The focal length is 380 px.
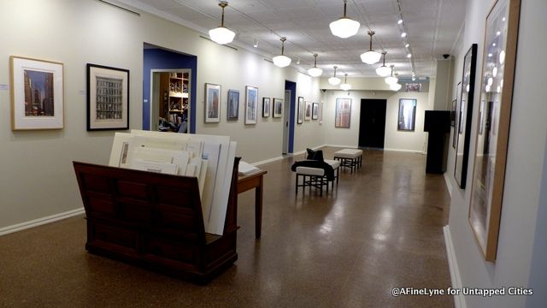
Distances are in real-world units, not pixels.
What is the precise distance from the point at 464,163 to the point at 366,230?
1.99 metres

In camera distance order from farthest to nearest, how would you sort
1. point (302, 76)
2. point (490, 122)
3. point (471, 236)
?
1. point (302, 76)
2. point (471, 236)
3. point (490, 122)

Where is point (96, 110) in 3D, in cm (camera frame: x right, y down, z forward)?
(-251, -61, 536)

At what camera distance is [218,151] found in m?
3.49

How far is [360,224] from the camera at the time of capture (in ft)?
17.3

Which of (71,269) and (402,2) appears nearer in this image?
(71,269)

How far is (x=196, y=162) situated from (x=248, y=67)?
666cm

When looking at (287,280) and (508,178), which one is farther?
(287,280)

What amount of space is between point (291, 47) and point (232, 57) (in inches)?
67.2

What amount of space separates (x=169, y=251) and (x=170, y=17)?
4753mm

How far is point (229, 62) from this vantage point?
8.80m

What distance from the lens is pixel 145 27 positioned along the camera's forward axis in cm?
623

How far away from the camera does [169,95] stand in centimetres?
971

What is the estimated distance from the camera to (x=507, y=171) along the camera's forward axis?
185cm

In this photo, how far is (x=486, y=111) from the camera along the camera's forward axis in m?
2.45

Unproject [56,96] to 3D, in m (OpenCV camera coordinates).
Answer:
(-2.75, -0.73, 4.81)

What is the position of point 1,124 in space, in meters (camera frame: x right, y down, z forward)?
(-3.08, -0.33, 4.28)

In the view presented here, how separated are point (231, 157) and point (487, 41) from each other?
222cm

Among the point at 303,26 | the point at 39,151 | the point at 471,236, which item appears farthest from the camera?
the point at 303,26

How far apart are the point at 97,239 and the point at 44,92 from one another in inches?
82.5

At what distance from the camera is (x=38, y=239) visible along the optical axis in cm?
426

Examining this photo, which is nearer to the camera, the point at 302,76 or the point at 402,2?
the point at 402,2

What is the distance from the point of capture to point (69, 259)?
370 centimetres
